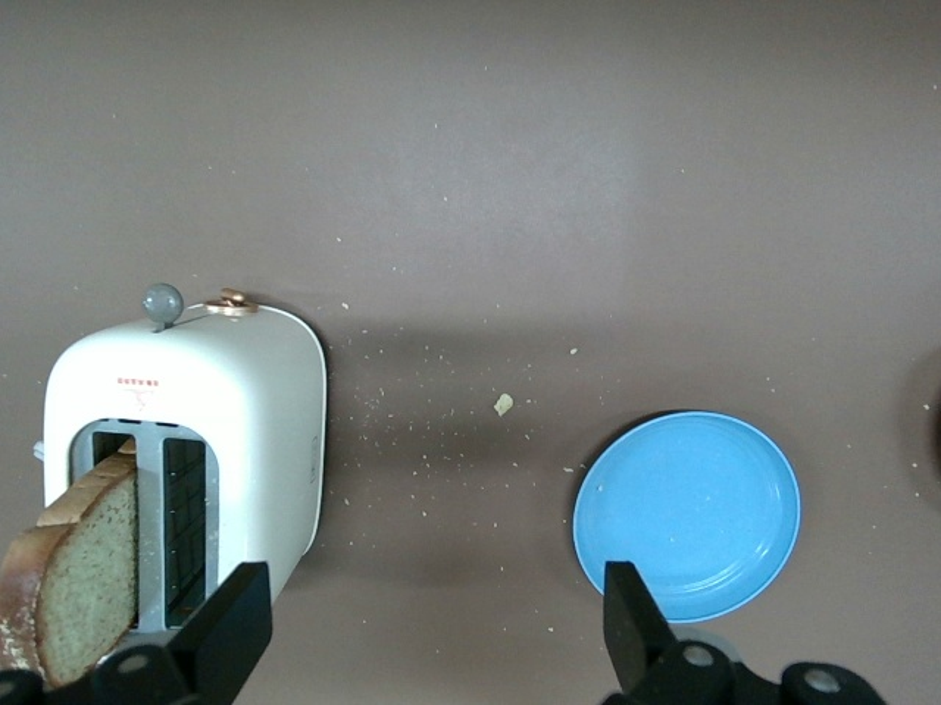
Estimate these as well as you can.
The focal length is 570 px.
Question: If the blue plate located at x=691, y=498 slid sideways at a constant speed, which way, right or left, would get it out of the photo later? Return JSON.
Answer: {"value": "left"}

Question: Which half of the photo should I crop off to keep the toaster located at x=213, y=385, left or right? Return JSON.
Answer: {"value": "right"}

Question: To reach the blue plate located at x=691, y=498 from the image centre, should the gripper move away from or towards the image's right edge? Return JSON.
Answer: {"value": "towards"}

